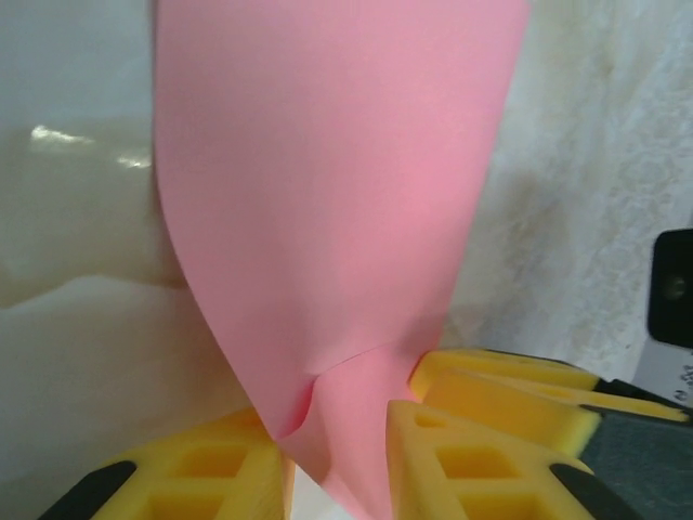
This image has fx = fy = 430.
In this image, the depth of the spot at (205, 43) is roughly 3 in.
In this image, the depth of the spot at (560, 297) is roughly 9 in.
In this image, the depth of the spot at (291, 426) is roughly 3 in.
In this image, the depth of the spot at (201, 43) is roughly 3 in.
